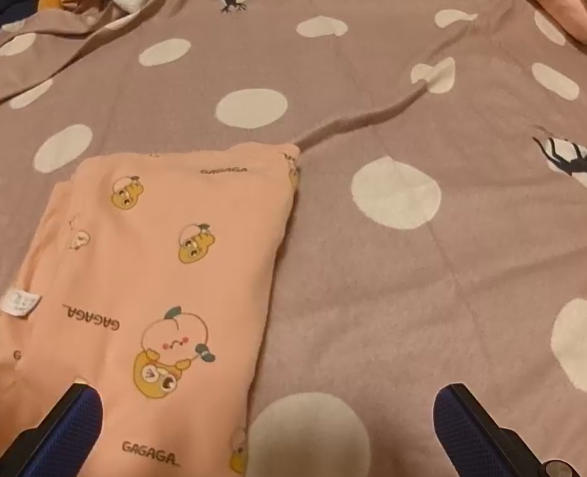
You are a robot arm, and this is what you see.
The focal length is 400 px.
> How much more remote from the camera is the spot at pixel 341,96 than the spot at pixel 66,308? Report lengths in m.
My estimate is 0.16 m.
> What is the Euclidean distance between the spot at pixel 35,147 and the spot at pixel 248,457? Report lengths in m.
About 0.37 m.
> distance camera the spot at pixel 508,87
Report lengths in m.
The spot at pixel 508,87 sits about 0.37 m away.
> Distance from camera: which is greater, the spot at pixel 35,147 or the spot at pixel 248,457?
The spot at pixel 35,147 is further.
